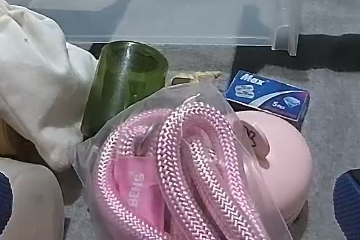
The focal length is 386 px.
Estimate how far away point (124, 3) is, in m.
0.27
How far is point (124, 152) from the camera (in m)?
0.16
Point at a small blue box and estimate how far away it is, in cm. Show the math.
Pixel: (268, 92)
Endpoints: (228, 86), (307, 110)
Apparent span = √((307 − 228)² + (110 − 86)²) = 83 px
Actual span ≈ 5.1 cm
Depth = focal length × actual span ÷ apparent span = 386 × 5.1 ÷ 83 = 23.7 cm
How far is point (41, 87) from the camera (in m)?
0.19
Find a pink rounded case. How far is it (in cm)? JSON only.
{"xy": [277, 157], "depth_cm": 16.2}
